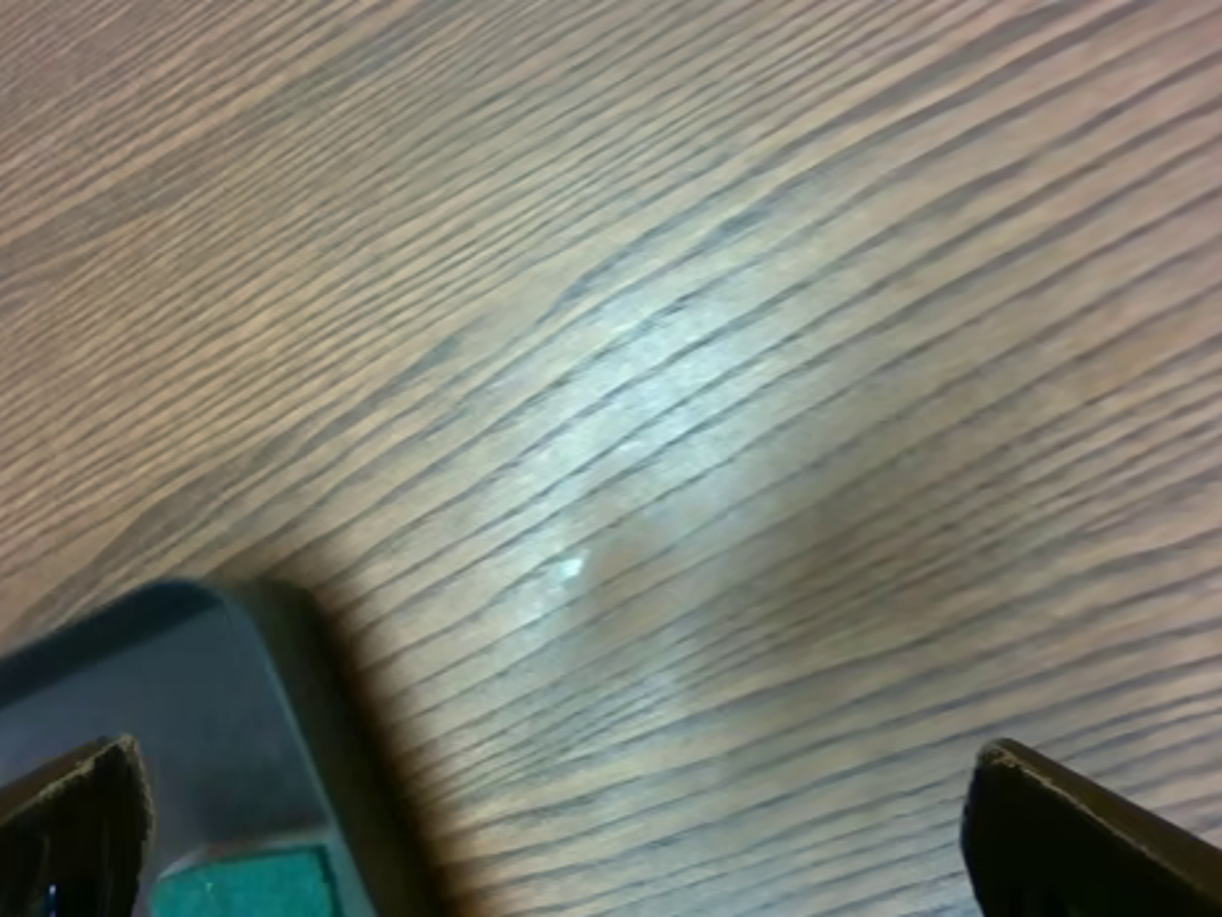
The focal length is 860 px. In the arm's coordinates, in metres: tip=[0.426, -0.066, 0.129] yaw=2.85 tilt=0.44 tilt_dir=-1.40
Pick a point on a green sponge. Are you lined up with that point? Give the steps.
Green sponge: at (253, 902)
Spot straight below the gripper: (657, 581)
Error right in the picture: about -0.114 m
Error up in the picture: about -0.096 m
Picture right, in the arm's axes = (cos(yaw), sin(yaw)) = (cos(2.85), sin(2.85)) = (-0.958, 0.287)
Picture up, in the arm's axes = (-sin(yaw), cos(yaw)) = (-0.287, -0.958)
Move = error right * picture right + error up * picture up = -0.114 * (-0.958, 0.287) + (-0.096) * (-0.287, -0.958) = (0.137, 0.059) m
New position = tip + move = (0.426, -0.066) + (0.137, 0.059) = (0.563, -0.007) m
Distance to move = sqrt(0.137^2 + 0.059^2) = 0.149 m
Lined up (within 0.02 m)? 0.149 >= 0.02, so no
